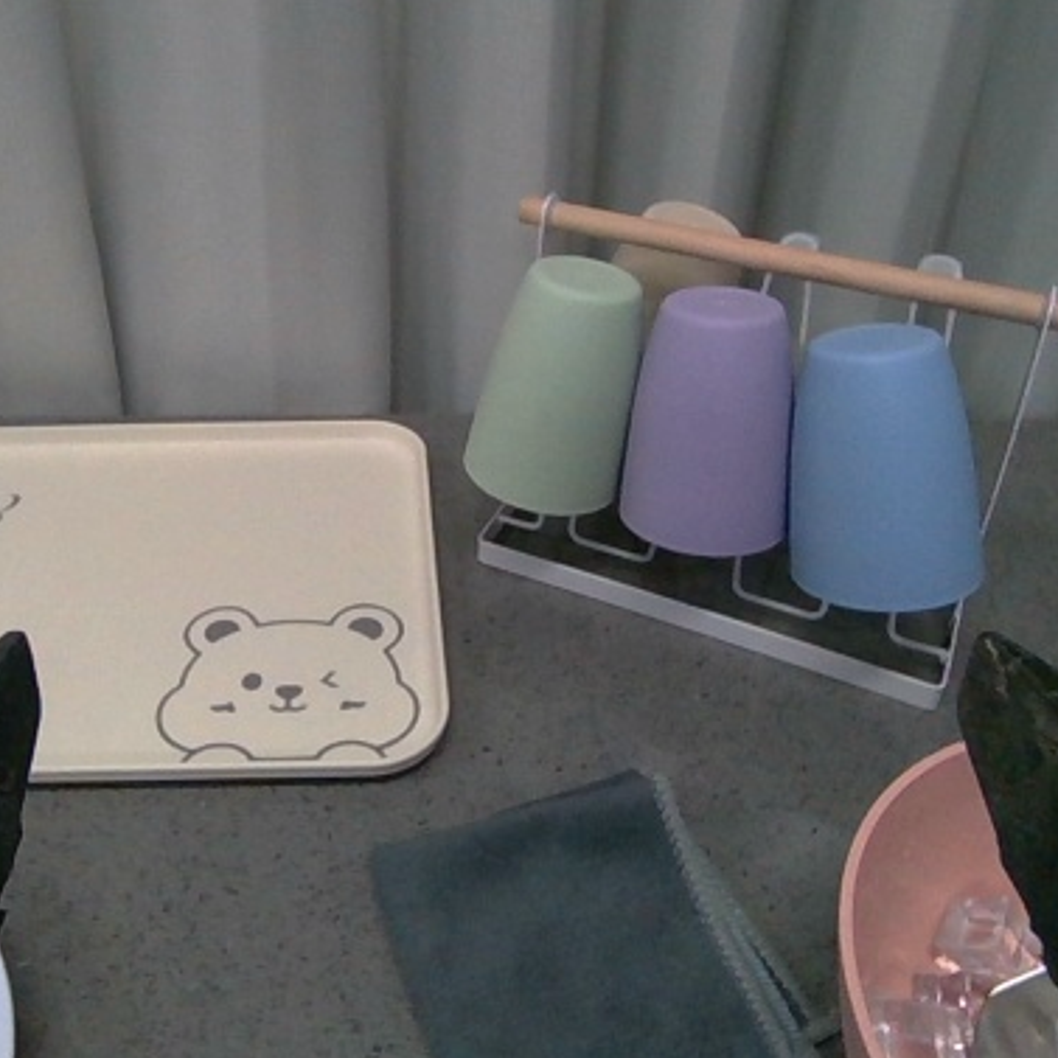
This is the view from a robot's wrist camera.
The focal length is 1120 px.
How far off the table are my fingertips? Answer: The drop is 29.5 cm.
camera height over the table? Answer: The camera is at 36.4 cm.
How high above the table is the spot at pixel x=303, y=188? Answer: It's 15.4 cm up.
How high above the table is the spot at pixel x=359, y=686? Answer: It's 0.0 cm up.
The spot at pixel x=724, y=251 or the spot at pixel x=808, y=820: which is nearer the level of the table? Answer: The spot at pixel x=808, y=820 is lower.
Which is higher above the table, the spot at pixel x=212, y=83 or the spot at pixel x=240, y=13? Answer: The spot at pixel x=240, y=13 is higher.
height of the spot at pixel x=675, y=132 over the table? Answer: It's 17.8 cm up.
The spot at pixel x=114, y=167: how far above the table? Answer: Its height is 16.4 cm.
